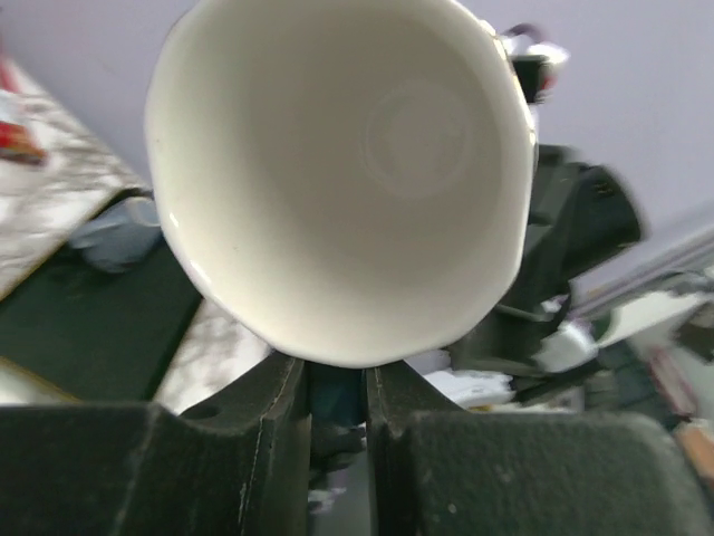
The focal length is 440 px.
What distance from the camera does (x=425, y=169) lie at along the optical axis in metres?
0.112

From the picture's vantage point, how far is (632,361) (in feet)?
7.558

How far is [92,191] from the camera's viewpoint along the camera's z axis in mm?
588

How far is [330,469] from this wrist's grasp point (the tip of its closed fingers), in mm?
440

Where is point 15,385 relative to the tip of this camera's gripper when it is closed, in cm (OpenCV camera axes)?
(-31.2, 8.5, 24.9)

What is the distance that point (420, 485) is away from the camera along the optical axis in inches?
1.35

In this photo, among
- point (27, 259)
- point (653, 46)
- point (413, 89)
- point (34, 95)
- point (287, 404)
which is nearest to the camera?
point (287, 404)

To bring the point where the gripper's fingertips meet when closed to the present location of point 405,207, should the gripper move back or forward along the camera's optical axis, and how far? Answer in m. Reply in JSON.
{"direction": "back", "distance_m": 0.032}

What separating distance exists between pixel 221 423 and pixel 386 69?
0.083 m

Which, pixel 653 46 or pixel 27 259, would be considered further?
pixel 653 46

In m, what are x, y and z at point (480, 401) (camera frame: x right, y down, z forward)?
(0.154, 0.164, 0.558)

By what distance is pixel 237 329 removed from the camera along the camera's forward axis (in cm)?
67.7

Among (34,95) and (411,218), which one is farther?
(34,95)

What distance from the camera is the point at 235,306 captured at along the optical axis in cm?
9.6

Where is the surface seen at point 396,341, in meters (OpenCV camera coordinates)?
(0.008, 0.015, 0.096)

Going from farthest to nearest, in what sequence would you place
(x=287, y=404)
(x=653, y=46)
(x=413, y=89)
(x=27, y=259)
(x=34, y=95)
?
(x=34, y=95) → (x=653, y=46) → (x=27, y=259) → (x=413, y=89) → (x=287, y=404)

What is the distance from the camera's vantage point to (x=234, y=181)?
0.344ft

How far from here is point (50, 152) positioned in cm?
56.7

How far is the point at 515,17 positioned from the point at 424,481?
64.9 cm

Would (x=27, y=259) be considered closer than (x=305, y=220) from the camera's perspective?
No

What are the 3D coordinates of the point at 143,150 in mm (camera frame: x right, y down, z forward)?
(-348, -197, 696)

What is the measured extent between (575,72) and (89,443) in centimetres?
69.3

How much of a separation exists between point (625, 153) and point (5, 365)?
0.796m

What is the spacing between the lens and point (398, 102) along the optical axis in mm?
108

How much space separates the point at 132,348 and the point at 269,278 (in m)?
0.484

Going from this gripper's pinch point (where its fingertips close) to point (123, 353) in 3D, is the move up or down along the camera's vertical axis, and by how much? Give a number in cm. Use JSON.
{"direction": "down", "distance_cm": 7.3}
